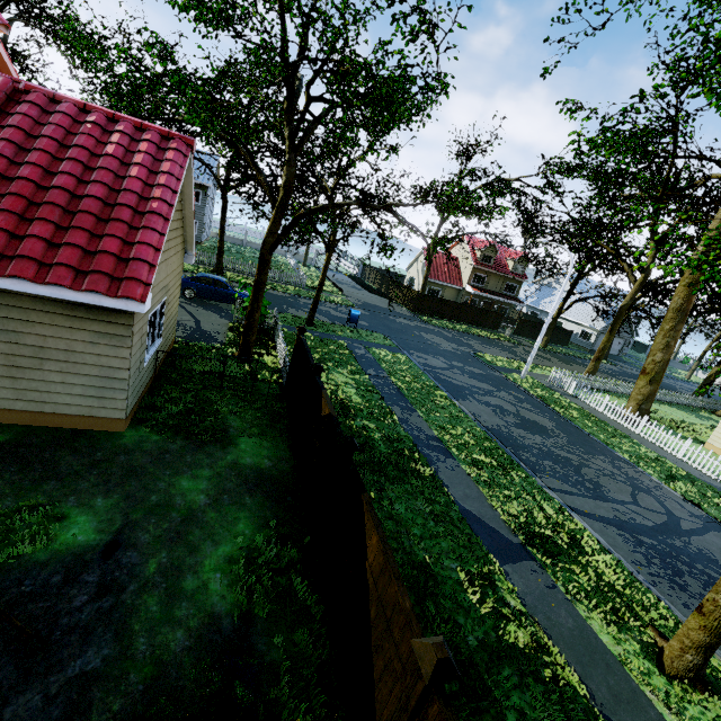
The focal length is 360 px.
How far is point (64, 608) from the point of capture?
186 inches

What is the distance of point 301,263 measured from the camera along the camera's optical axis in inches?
2087

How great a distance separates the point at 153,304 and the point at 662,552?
15.3 metres

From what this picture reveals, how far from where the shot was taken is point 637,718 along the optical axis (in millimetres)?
5605

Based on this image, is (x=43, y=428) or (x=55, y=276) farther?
(x=43, y=428)

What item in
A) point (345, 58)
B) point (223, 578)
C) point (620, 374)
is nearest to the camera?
point (223, 578)

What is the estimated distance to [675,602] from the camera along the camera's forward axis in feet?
27.7

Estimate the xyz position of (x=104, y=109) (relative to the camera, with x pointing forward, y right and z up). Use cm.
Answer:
(825, -587, 574)

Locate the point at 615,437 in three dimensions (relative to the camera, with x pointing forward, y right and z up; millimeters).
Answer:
(18031, 12763, -3860)

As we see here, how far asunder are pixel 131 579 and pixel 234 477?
267cm

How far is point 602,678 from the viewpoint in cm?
605

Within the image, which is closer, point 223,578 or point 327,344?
point 223,578

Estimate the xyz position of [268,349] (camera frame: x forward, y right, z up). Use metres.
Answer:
(15.67, -3.99, 0.47)

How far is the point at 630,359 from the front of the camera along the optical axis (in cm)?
5081

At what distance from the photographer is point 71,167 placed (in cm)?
736

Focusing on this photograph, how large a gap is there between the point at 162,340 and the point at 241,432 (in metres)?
4.22

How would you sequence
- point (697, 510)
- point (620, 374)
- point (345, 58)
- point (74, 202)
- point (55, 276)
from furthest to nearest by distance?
point (620, 374)
point (697, 510)
point (345, 58)
point (74, 202)
point (55, 276)

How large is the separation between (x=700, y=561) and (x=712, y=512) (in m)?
4.36

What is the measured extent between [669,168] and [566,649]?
105 feet

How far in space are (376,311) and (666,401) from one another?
25363 mm

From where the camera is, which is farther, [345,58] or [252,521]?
[345,58]

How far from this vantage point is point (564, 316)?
170 ft

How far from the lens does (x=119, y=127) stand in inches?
324
